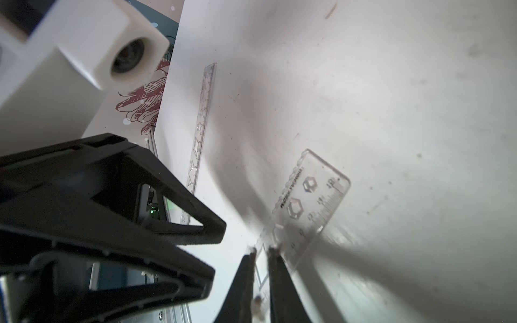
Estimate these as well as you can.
(1) How far off is the ruler at (210, 69) from the hand's fingertips? Tell me briefly.
Solution: The separation between the fingertips and the ruler at (210, 69) measures 8.4 inches.
